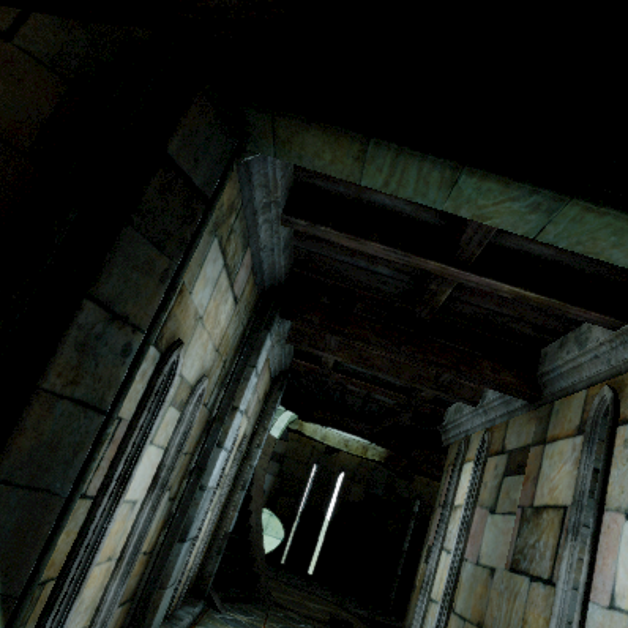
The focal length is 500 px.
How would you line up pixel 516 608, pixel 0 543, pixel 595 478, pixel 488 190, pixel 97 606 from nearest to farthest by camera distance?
pixel 0 543 → pixel 488 190 → pixel 97 606 → pixel 595 478 → pixel 516 608

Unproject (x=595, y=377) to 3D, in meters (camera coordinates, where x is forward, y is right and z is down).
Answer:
(4.51, 2.49, 0.58)

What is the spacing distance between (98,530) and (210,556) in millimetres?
5592

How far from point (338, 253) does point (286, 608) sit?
827cm

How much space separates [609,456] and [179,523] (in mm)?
3756

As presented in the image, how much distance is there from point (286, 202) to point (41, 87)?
2282 millimetres

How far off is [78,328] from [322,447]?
15867 mm

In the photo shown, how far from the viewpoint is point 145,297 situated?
2184 millimetres

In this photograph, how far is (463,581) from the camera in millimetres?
5821

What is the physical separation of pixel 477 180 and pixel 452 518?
234 inches

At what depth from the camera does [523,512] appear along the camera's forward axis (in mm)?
4967

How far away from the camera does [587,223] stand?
7.88 feet

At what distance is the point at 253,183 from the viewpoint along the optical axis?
144 inches

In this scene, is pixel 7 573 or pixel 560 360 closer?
pixel 7 573

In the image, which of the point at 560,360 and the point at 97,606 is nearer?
the point at 97,606

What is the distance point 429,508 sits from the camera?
15.3 meters

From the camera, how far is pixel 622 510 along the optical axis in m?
3.50

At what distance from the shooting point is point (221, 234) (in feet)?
11.4

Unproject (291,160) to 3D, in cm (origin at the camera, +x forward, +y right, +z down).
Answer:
(272, -13, -81)

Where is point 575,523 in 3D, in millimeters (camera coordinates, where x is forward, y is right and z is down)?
(3950, 2057, 1660)

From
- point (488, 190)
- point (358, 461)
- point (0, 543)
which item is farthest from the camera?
point (358, 461)

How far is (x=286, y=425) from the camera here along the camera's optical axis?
533 inches
